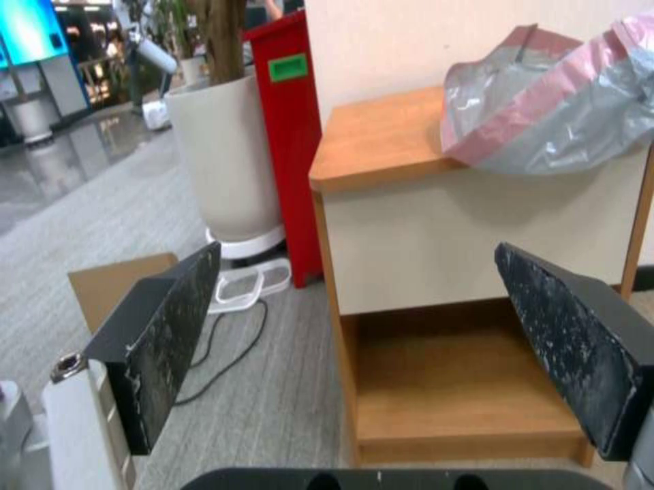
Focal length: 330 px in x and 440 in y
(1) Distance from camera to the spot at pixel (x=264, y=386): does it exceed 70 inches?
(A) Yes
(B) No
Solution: B
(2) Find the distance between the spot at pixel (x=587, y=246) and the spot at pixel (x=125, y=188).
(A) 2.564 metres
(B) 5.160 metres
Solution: A
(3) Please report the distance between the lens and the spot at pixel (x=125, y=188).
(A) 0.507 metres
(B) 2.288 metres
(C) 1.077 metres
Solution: B
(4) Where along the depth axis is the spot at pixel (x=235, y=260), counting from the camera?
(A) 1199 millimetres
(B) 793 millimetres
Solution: A
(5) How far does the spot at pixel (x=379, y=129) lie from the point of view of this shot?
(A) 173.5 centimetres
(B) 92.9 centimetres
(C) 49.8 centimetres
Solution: C
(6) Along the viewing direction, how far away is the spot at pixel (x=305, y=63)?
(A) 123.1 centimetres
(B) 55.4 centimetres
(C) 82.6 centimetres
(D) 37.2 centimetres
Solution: C
